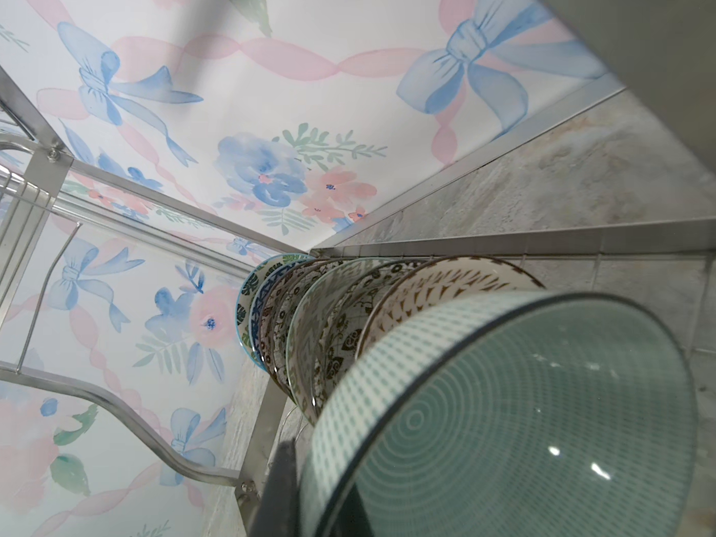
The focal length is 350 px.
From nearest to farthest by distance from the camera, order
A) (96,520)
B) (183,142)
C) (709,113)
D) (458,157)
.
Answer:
(709,113) < (458,157) < (183,142) < (96,520)

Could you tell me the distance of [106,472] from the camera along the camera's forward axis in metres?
0.616

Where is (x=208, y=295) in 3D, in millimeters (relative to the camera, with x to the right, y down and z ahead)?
(-369, 61, 798)

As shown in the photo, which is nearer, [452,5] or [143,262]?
[452,5]

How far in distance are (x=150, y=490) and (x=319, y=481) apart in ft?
2.683

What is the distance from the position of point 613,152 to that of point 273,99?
29.6 cm

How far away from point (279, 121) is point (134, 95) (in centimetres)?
18.3

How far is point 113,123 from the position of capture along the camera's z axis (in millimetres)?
433

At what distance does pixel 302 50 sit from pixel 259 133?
0.425 ft

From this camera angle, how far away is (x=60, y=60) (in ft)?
1.152

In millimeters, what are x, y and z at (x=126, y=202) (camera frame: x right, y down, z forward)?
(-471, -127, 640)

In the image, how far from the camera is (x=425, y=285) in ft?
0.565

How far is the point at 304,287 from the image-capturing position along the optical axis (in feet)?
0.811

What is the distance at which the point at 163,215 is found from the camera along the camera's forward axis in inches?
26.19

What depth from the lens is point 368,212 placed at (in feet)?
1.699

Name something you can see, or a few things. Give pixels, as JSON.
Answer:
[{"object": "pale green bowl", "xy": [511, 437]}]

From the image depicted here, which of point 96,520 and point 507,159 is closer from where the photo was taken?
point 507,159

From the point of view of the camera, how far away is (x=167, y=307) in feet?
2.425
